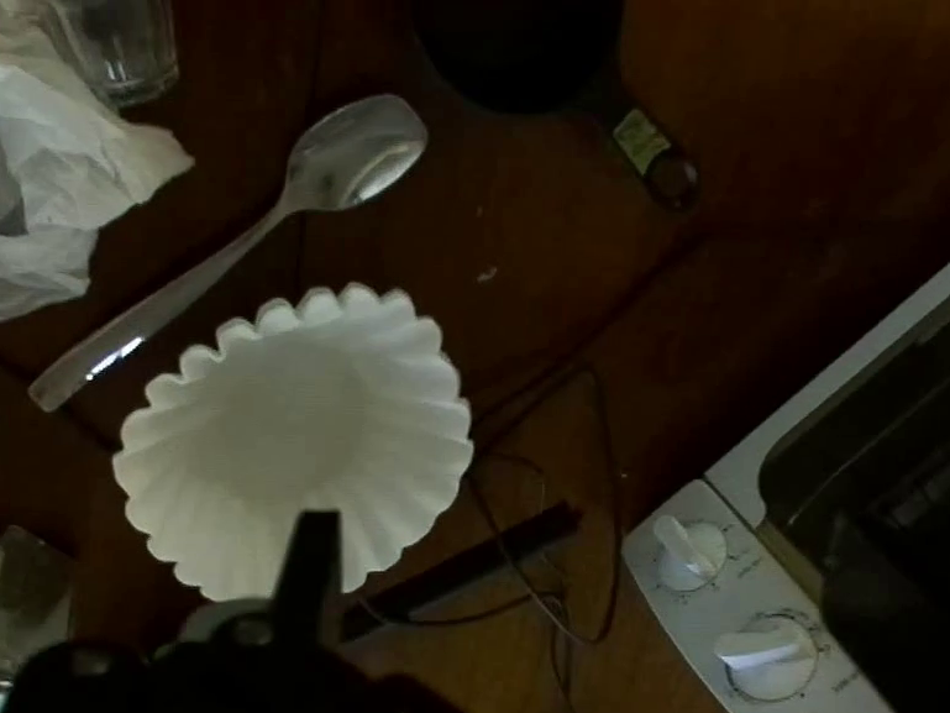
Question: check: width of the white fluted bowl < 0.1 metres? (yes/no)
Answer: No.

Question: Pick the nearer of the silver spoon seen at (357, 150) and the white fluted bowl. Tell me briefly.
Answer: the silver spoon

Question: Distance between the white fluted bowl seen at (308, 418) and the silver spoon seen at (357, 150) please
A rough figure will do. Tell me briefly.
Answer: approx 0.13 metres

